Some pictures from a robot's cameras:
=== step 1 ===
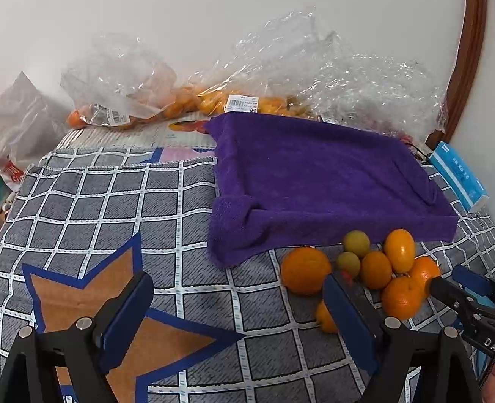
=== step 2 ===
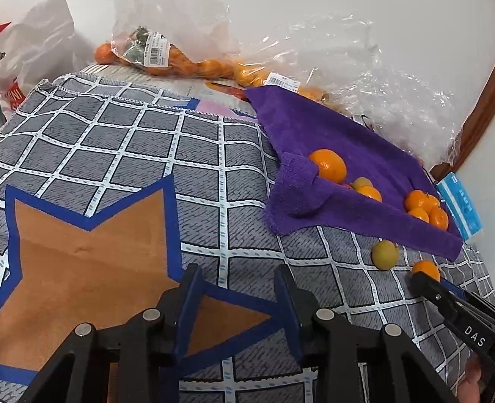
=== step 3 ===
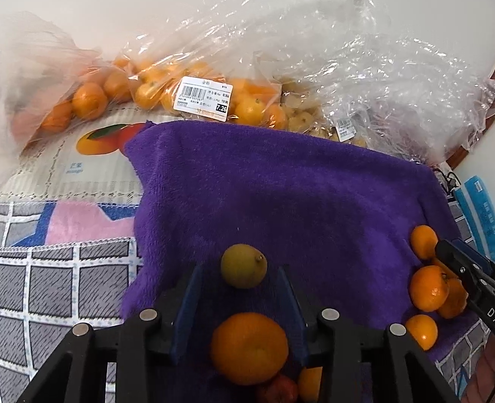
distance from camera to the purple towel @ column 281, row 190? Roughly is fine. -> 19 cm
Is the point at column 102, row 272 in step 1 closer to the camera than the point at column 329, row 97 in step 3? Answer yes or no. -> Yes
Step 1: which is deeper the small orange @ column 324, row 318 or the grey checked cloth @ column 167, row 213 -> The grey checked cloth
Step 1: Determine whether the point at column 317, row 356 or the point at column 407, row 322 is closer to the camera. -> The point at column 317, row 356
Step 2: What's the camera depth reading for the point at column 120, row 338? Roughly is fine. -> 6 cm
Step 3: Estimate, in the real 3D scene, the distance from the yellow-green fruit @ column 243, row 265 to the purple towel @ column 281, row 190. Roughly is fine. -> 8 cm
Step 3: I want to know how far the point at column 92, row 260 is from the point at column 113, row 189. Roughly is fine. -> 6 cm
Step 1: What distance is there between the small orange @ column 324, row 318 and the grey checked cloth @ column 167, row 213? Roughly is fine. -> 17 cm
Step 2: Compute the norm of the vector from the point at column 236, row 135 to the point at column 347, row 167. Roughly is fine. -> 15 cm
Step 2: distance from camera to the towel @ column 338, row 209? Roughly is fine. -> 18 cm
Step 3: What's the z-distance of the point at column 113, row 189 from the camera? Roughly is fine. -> 16 cm
